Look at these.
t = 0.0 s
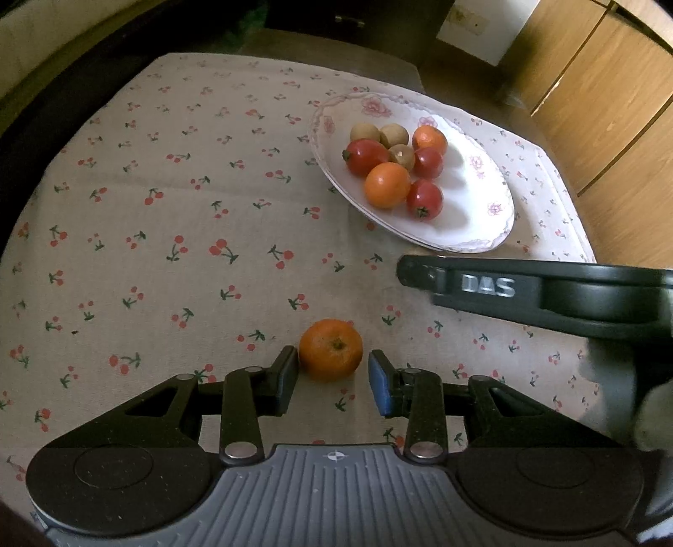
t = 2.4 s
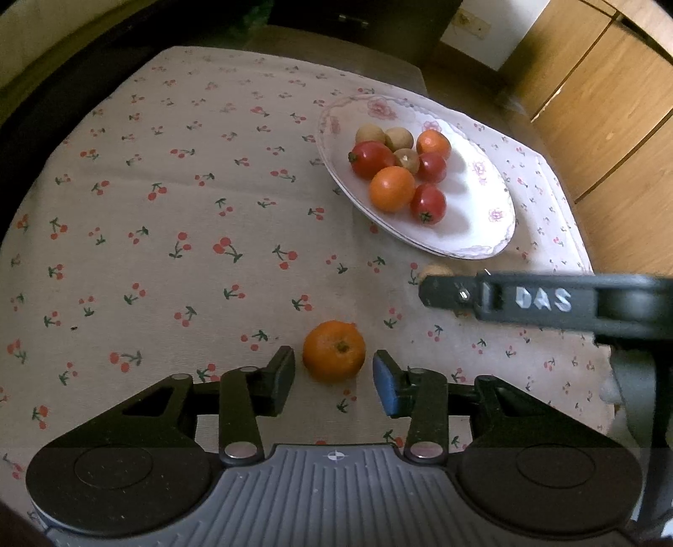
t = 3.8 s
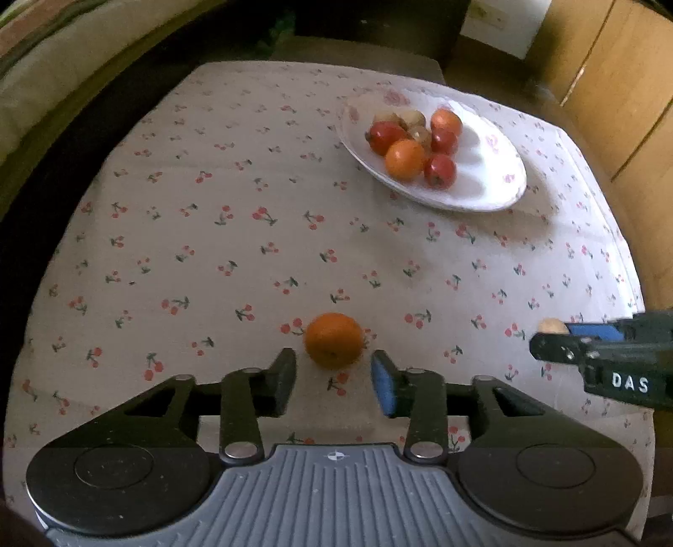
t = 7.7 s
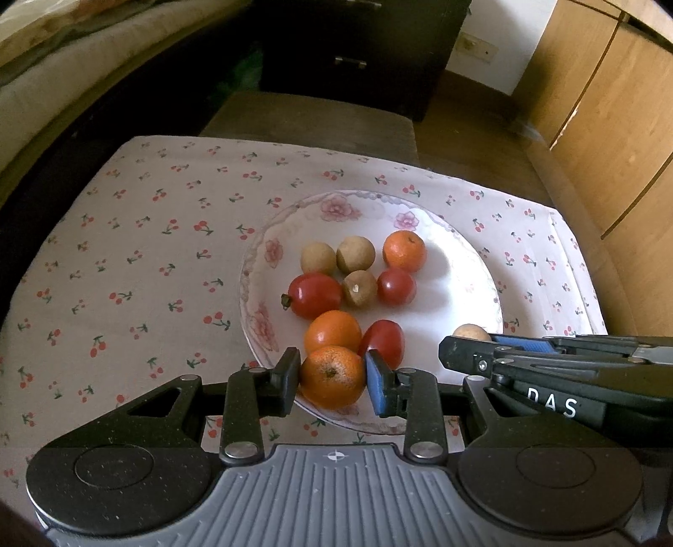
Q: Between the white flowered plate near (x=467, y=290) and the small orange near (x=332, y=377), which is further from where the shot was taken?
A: The white flowered plate.
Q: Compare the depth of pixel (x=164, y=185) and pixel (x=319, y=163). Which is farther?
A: Pixel (x=319, y=163).
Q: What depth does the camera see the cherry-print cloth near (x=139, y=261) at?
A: 21.7 cm.
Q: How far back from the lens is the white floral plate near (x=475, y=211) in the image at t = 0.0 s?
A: 25.5 cm.
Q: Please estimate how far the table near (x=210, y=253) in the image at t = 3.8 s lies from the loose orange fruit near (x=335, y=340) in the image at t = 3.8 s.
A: 11.2 cm.
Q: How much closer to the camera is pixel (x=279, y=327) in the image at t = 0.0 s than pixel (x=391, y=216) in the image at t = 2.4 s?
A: 4.8 cm.
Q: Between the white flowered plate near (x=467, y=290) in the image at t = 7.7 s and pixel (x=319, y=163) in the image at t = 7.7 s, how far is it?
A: 19.2 cm.
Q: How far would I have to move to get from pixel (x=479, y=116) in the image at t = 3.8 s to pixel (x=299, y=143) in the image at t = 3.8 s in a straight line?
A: 20.0 cm.
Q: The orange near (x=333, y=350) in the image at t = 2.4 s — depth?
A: 15.7 cm.
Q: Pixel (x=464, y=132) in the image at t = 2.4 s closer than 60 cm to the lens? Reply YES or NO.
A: YES.
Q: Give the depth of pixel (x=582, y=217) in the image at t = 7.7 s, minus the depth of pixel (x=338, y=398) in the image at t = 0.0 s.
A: 53.7 cm.
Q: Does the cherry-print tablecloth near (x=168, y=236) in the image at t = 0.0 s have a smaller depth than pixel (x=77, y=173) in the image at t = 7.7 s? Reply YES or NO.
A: YES.
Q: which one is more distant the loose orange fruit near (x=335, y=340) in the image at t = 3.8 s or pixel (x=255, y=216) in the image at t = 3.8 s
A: Pixel (x=255, y=216) in the image at t = 3.8 s.
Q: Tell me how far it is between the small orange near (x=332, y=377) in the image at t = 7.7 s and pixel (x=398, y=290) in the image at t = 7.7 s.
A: 9.6 cm.
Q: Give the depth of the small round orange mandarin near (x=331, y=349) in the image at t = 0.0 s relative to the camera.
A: 14.9 cm.
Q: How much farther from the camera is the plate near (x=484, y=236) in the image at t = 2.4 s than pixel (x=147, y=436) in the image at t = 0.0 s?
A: 18.0 cm.
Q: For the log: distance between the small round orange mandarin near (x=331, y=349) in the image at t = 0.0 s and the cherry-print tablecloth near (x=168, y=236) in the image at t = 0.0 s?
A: 12.6 cm.
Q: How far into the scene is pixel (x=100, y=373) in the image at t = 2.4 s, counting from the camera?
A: 13.0 cm.
